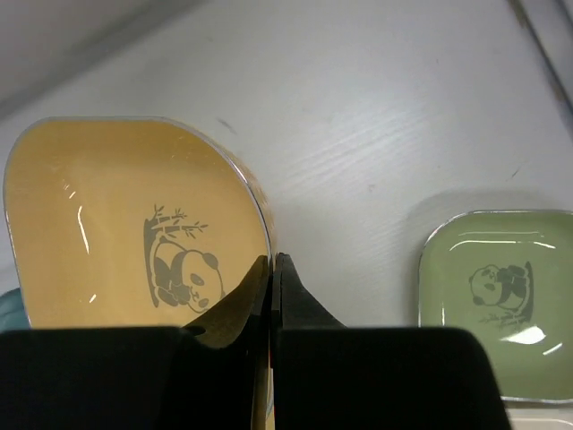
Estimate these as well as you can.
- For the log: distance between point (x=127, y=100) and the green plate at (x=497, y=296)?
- It's about 39.3cm.
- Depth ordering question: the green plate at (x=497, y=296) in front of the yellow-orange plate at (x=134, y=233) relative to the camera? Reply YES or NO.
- NO
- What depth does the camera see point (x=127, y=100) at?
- Around 35.9cm.
